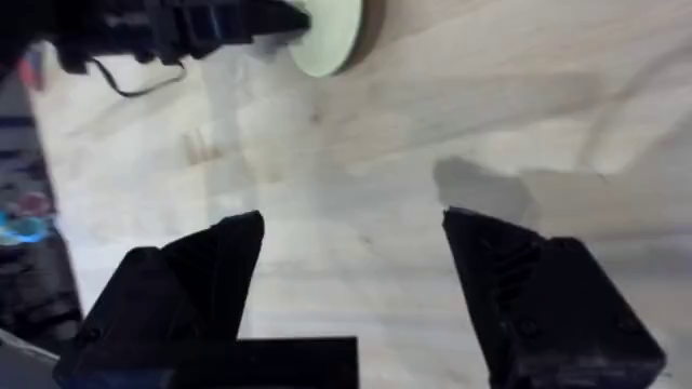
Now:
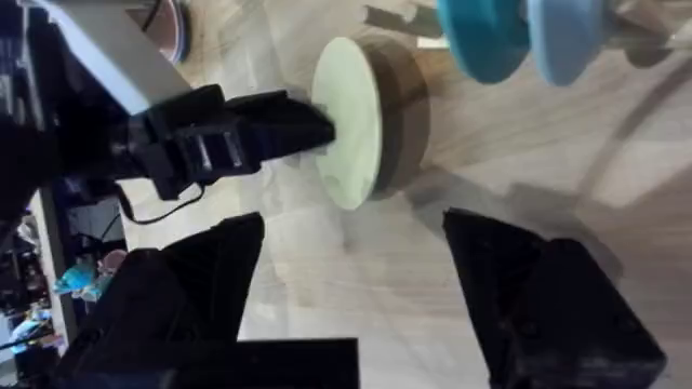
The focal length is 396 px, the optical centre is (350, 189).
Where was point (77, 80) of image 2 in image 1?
out of view
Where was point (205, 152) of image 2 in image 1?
[215, 20]
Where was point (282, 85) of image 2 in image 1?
out of view
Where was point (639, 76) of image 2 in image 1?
out of view
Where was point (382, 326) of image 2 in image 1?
[343, 176]
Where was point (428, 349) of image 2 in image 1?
[381, 182]
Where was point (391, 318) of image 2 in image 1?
[352, 166]
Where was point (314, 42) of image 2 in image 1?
out of view
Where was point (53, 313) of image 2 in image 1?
out of view
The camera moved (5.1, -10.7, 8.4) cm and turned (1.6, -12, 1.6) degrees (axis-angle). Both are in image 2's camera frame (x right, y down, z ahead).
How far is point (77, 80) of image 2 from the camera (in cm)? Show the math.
Same point in image 1: out of view, so can't triangulate
Estimated depth ≈ 30.5 cm
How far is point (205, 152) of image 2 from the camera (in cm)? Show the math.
Same point in image 1: (215, 20)
Lens distortion: small
Without the rotation = (215, 20) rotated by (-1.6, 12, -1.6) degrees = (299, 43)
Shift in y = 43 − 152 = -109 px
Pixels from centre = 43 − 189 = -146 px
Depth = (focal length × move down − pixels from centre × move ahead) / shift = (396 × (-10.7) − (-146) × 8.4) / (-109) = (-4237.2 − (-1226.4)) / (-109) = -3010.8 / (-109) = 27.6 cm
